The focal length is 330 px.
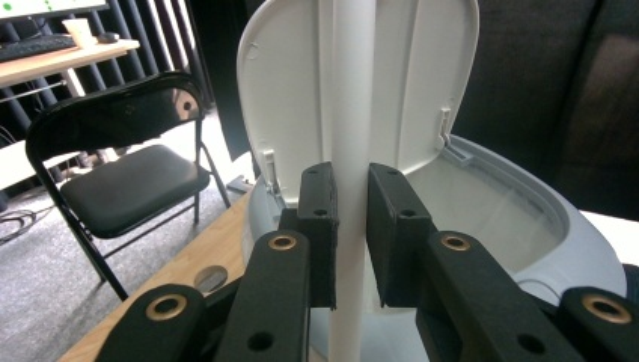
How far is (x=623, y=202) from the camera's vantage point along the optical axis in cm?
109.9

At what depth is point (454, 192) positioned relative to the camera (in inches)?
11.05

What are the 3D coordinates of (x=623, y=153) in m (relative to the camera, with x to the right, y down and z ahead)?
(0.949, -0.087, 1.008)

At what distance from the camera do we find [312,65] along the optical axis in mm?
197

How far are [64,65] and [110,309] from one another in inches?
33.12

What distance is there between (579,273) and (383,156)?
0.143 meters

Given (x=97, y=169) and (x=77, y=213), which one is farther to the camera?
(x=97, y=169)

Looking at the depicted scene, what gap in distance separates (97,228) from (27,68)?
24.73 inches

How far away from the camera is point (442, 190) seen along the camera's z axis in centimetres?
28.9

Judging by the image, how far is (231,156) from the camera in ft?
5.060

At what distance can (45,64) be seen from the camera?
1.066 m

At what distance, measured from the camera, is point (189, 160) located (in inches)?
42.21

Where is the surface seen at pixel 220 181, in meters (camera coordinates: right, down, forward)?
(-0.327, 0.003, 1.101)

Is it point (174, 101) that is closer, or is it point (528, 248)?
point (528, 248)

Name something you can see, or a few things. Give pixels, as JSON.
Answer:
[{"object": "white strip", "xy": [350, 113]}]

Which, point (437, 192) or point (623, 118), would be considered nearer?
point (437, 192)

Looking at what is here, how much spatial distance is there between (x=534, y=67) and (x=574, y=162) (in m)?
0.359

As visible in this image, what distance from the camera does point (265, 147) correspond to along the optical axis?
21.4cm
